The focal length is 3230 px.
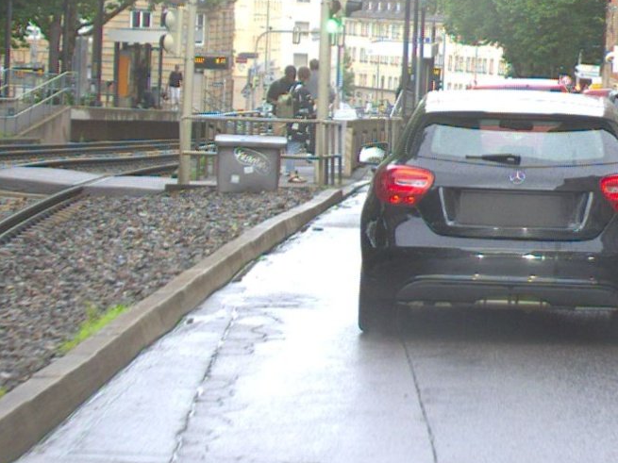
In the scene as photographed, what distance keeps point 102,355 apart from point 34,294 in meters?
6.02

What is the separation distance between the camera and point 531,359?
57.5 ft

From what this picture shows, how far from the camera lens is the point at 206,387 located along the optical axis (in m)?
15.3

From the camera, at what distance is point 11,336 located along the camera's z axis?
1787 centimetres

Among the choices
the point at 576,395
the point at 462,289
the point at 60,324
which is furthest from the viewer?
the point at 60,324

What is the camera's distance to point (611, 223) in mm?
17587

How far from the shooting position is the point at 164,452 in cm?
1287

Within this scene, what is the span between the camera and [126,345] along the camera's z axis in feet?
51.4

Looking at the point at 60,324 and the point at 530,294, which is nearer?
the point at 530,294

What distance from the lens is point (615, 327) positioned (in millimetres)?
17710

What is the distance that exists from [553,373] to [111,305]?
4140mm

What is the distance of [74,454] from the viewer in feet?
41.5

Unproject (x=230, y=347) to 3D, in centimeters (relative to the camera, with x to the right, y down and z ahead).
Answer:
(-43, 63, 1786)

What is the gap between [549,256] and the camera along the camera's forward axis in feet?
57.2

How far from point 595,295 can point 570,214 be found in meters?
0.46

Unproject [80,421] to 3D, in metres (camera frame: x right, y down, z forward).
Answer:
(-0.95, 0.78, 13.56)

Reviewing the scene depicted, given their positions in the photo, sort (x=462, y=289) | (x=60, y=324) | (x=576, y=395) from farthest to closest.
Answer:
(x=60, y=324) → (x=462, y=289) → (x=576, y=395)

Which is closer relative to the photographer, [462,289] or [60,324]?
[462,289]

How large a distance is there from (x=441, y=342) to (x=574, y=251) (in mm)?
892

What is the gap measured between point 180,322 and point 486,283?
1699mm

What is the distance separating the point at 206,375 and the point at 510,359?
2421 millimetres

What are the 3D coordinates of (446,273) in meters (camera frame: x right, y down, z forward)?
(0.75, 0.23, 17.63)
